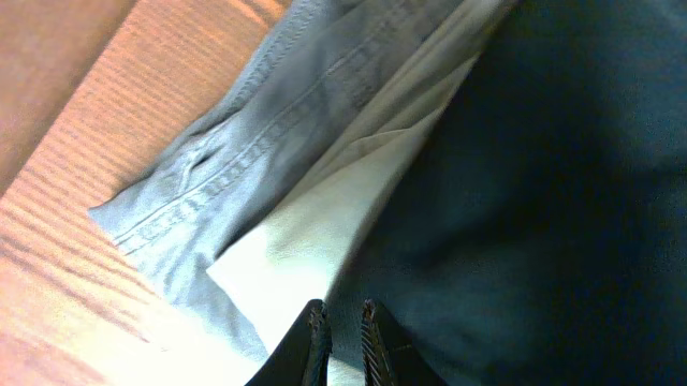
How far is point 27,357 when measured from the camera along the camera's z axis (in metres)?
0.196

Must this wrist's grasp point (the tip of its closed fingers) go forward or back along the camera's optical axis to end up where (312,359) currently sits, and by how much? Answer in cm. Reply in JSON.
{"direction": "back", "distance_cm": 3.4}

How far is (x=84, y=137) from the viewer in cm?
19.3

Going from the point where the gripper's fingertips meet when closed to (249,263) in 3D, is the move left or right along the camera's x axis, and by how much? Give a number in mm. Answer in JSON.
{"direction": "left", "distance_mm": 43}

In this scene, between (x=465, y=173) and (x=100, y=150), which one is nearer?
(x=465, y=173)

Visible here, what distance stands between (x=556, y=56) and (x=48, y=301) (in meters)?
0.297

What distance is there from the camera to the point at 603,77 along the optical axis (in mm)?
159

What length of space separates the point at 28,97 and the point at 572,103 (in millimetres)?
267

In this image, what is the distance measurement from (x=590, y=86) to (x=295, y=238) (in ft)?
0.498

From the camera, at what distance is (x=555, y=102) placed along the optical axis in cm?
16.0

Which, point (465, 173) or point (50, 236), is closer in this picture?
point (465, 173)

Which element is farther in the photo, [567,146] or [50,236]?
[50,236]

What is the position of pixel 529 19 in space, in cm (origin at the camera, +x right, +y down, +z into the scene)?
(8.7, -8.2, 16.4)

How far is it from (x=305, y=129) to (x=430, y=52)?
0.234 feet

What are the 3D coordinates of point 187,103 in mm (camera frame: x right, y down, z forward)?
(-90, -51, 196)

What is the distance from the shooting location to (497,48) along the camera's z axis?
164mm

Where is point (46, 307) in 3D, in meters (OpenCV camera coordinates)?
(-0.170, 0.065, 0.196)

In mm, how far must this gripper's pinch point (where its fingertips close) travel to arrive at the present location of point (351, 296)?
58

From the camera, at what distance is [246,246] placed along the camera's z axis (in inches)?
6.24

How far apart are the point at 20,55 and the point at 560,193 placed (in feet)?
0.849

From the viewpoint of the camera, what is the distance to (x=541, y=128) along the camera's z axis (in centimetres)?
16.0

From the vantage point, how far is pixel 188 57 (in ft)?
0.639

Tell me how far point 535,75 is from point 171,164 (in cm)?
17.3

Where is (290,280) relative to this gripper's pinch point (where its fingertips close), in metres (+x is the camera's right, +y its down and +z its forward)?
(-0.023, 0.004, 0.056)

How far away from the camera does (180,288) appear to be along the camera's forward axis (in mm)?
176
